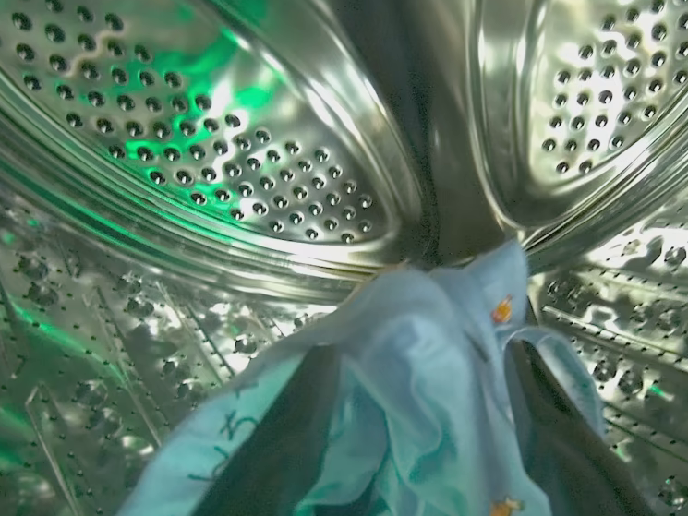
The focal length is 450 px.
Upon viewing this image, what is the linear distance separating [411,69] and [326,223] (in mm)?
111

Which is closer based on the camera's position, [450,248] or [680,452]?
[680,452]

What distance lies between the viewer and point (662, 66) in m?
0.219

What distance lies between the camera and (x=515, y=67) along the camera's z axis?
21.8 centimetres

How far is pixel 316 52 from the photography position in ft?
0.734

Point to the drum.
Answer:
(169, 137)

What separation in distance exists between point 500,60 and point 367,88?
0.067m

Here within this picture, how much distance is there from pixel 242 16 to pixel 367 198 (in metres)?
0.112

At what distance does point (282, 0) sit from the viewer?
207 mm

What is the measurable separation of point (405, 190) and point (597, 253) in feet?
0.415

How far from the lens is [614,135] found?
9.65 inches

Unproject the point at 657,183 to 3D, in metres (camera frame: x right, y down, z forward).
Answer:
(0.184, -0.046, 0.241)

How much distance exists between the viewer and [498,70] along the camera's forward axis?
0.216 meters

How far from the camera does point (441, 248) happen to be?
0.935ft

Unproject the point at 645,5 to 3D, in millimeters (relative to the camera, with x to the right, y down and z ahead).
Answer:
(151, -130, 205)

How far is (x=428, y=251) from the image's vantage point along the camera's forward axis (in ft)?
0.951
